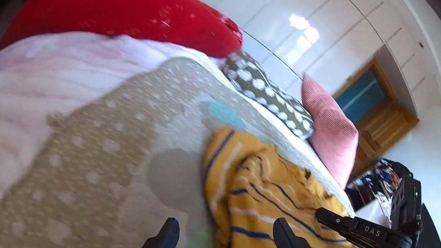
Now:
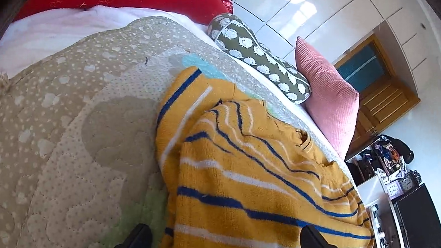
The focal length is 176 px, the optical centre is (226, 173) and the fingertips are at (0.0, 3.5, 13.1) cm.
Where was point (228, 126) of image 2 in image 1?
[254, 177]
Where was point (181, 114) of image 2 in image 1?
[221, 168]
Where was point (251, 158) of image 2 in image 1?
[271, 202]
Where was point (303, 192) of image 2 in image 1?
[307, 225]
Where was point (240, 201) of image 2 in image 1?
[269, 234]
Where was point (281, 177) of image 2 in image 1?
[291, 215]
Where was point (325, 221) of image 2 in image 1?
[322, 246]
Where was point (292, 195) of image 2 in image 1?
[299, 228]
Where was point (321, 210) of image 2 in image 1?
[320, 238]
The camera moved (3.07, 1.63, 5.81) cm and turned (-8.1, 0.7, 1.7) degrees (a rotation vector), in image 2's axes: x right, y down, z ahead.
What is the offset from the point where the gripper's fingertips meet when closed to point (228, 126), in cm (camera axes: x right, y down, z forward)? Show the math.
Match in image 1: (254, 177)
Lens distortion: small
Without the rotation = (254, 177) rotated by (8.1, -0.7, -1.7) degrees = (252, 151)
Disparity in y = 151 - 126 = 25 px
Pixels from centre = 151 - 173 = -22 px
Depth = (focal length · move down - pixels from centre · move ahead) / disparity = (176 · 1.63 - (-22) · 5.81) / 25 = (286.88 - (-127.82)) / 25 = 414.7 / 25 = 16.6 cm
Right of the camera ≈ 0.3 cm
Down from the camera ≈ -4.6 cm
Offset = (right, down, depth) - fingertips = (0.3, -4.6, 16.6) - (0.0, 3.5, 13.1) = (0.3, -8.1, 3.5) cm
Is that point where the fingertips would close? no
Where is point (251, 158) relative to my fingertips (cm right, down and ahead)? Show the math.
Match in image 1: (271, 202)
Lens distortion: too large to triangulate
Depth by eye ≈ 14.7 cm
Right of the camera = (x - centre x) · depth / focal length = (251 - 226) · 14.7 / 176 = 2.1 cm
Down from the camera = (y - centre y) · depth / focal length = (158 - 173) · 14.7 / 176 = -1.3 cm
Offset = (right, down, depth) - fingertips = (2.1, -1.3, 14.7) - (0.0, 3.5, 13.1) = (2.1, -4.8, 1.6) cm
Is that point where the fingertips would close? no
